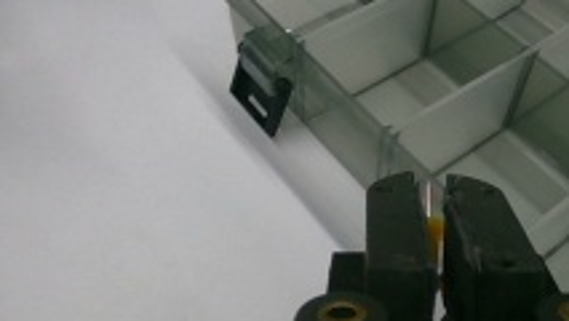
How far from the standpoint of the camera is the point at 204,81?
0.802 ft

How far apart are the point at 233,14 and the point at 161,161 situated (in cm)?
6.1

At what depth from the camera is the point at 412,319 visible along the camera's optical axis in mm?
74

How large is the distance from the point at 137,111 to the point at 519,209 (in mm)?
149

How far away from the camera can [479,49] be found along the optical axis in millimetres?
209

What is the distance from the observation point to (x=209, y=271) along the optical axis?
0.632 ft

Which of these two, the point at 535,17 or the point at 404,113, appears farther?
the point at 535,17

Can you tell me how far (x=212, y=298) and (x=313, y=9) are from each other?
0.129 metres

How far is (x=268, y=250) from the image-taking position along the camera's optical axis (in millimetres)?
195

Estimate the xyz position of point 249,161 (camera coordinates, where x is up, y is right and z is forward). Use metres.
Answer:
(-0.001, -0.012, 0.219)

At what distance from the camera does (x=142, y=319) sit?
7.26 inches

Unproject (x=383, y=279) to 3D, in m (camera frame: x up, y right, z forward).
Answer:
(-0.015, 0.013, 0.074)

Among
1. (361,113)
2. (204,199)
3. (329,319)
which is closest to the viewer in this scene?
(329,319)

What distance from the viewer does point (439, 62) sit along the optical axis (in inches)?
9.31

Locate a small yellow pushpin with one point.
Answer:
(434, 231)

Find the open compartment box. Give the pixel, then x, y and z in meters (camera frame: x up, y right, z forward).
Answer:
(562,97), at (0.021, 0.093, 0.183)

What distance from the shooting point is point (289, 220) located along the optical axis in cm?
20.2

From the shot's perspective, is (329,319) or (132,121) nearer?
(329,319)

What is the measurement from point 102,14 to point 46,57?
3.2 centimetres
